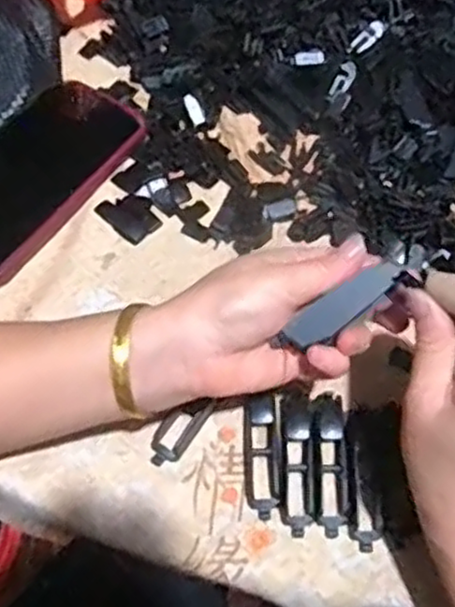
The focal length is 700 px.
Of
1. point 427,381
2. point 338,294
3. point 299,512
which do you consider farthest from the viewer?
point 299,512

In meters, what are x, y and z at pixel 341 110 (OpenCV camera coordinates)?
(0.081, -0.137, 0.480)

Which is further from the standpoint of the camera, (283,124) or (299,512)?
(283,124)

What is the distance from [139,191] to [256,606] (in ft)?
1.224

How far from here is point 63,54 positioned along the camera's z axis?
525 mm

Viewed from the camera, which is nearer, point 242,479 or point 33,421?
point 33,421

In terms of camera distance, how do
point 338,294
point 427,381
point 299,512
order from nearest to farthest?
point 427,381, point 338,294, point 299,512

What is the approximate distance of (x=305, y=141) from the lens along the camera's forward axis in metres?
0.495

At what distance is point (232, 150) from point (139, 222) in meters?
0.082

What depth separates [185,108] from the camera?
49.7 centimetres

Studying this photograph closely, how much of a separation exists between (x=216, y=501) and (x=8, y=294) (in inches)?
7.12

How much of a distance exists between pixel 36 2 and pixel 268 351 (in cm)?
33.9

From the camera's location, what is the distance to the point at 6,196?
2.116 ft

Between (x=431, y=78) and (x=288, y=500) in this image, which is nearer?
(x=288, y=500)

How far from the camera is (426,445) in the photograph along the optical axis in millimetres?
305

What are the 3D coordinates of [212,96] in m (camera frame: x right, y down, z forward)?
(-0.011, -0.151, 0.503)

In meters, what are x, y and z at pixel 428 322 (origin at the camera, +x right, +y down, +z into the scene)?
(0.092, 0.009, 0.311)

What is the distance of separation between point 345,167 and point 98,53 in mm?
211

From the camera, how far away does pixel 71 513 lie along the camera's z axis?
39.8cm

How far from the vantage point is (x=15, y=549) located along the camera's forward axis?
2.556 feet

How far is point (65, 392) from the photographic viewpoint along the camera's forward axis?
0.345 meters

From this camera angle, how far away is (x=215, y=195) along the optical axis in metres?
0.478

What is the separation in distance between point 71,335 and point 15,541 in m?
0.516
